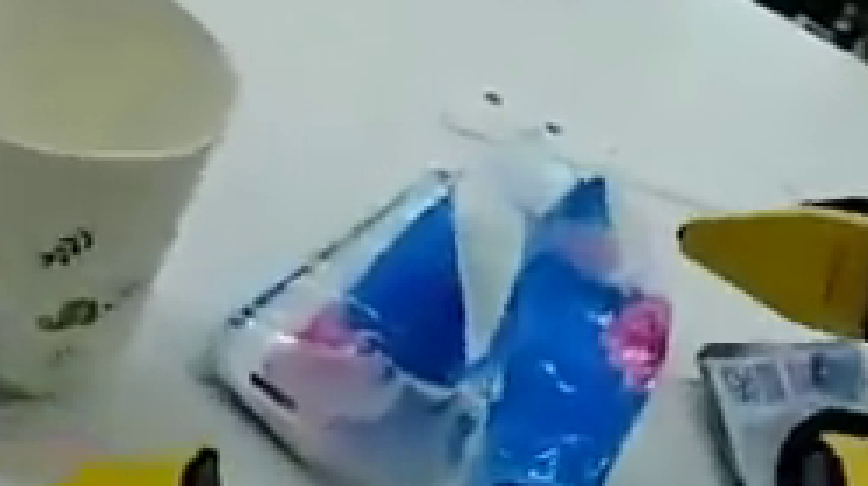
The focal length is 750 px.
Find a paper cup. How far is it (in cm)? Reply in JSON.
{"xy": [61, 99], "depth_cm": 15.2}
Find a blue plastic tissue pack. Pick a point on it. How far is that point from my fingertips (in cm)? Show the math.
Where the fingertips would meet: at (477, 428), depth ≈ 12.4 cm
Blue plastic tissue pack: at (453, 417), depth ≈ 15.7 cm
Forward = object depth − fingertip depth = 15.7 − 12.4 = 3.3 cm
Right of the fingertips ≈ -0.6 cm
Down from the fingertips ≈ 1.1 cm
Distance = √(forward² + right² + down²) = √(3.3² + (-0.6)² + 1.1²) = 3.5 cm
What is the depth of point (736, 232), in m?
0.147
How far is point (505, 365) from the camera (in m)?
0.205
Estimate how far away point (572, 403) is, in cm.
20.9
